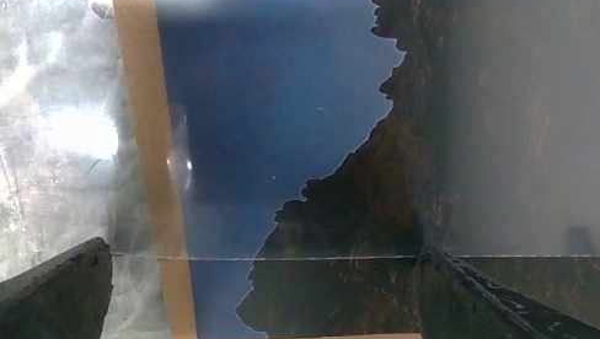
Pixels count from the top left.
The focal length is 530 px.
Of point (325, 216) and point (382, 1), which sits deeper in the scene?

Point (325, 216), it's more distant.

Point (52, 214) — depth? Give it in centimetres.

It's 14.5 cm away.

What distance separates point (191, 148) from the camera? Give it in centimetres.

Point (191, 148) sits about 13.5 cm away.

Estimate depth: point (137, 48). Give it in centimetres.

Depth: 12.4 cm.

